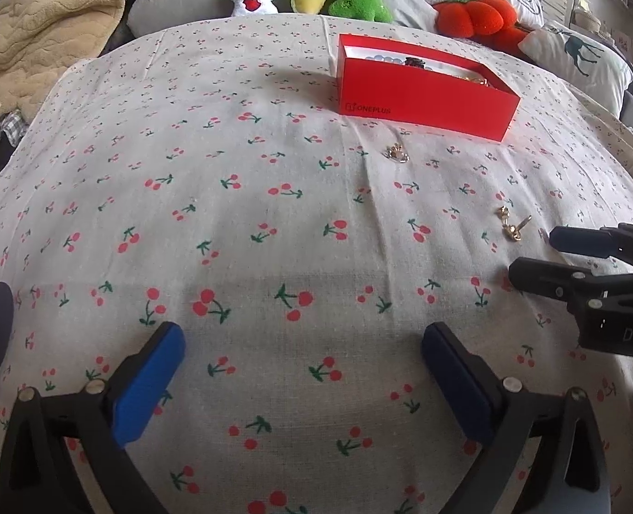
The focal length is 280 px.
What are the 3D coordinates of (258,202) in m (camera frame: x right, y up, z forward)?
(-0.031, 0.029, 0.148)

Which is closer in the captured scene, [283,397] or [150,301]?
[283,397]

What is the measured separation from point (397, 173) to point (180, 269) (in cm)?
14.1

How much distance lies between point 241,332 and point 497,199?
0.183 meters

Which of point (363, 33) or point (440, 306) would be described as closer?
point (440, 306)

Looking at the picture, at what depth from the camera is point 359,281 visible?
0.395 feet

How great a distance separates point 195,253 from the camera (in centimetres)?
12.6

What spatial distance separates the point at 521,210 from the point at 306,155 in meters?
0.159

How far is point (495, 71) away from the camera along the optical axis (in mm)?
378

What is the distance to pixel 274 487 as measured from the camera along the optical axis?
68mm

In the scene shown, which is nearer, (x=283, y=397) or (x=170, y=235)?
(x=283, y=397)

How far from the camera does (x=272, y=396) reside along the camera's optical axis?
8.8 cm

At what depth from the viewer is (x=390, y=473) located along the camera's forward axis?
73mm

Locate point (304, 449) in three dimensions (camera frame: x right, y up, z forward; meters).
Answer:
(-0.003, -0.063, 0.077)

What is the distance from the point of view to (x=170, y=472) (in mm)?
66

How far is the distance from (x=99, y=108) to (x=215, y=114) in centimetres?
21.1

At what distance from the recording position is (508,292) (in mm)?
121

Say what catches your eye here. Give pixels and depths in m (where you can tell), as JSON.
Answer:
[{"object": "red open box", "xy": [425, 98], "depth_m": 0.210}, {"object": "orange pumpkin plush", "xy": [475, 16]}, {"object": "beige blanket", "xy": [27, 38]}]
